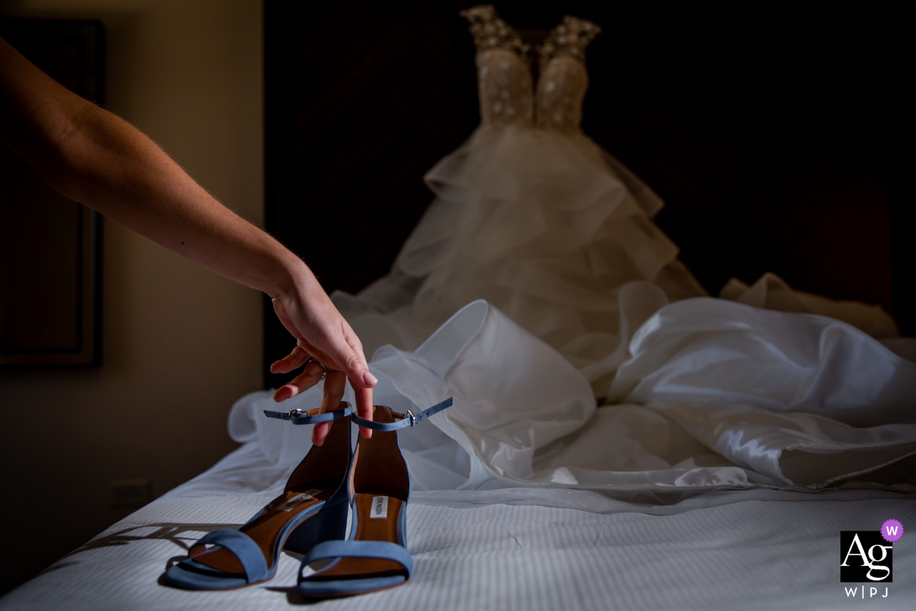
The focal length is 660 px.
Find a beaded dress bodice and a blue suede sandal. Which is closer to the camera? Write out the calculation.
Beaded dress bodice: pixel (517, 78), depth ≈ 151.8 cm
Blue suede sandal: pixel (370, 516), depth ≈ 63.1 cm
Depths: 63.1 < 151.8
Answer: blue suede sandal
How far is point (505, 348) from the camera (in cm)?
90.3
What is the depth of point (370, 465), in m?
0.706
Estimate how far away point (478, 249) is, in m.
1.381
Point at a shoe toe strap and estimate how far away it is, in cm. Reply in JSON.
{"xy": [359, 552], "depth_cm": 52.0}
